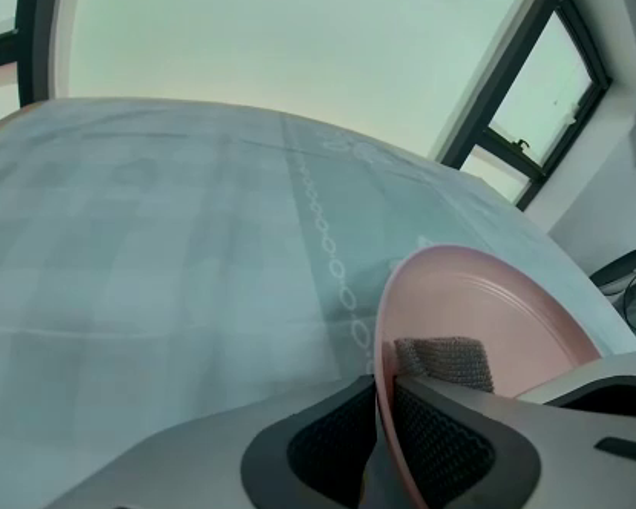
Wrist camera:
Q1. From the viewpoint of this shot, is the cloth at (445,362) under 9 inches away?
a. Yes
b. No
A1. a

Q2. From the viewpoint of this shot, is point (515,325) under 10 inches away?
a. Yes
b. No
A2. a

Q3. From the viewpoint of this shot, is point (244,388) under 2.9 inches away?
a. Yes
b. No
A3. b

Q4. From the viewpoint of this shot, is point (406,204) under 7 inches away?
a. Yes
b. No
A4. b

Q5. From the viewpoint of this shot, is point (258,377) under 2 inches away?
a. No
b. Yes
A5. a

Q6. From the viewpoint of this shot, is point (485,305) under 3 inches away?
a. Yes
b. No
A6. b

